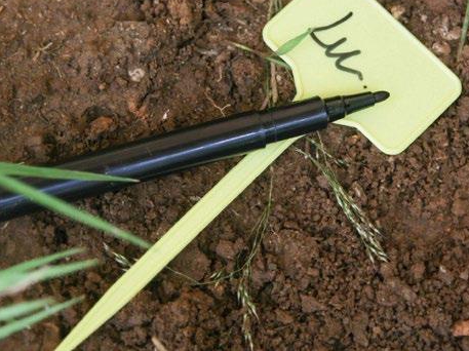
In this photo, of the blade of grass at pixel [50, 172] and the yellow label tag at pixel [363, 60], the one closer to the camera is the blade of grass.
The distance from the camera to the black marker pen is 0.309 m.
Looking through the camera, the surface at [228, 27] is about 0.336 m away.
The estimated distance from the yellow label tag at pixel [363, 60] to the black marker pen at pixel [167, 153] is 0.070 m.
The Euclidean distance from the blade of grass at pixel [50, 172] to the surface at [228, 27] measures 0.086 m.
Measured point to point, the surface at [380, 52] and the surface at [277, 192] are 0.055 m apart.
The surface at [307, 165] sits 0.328 m from the camera.
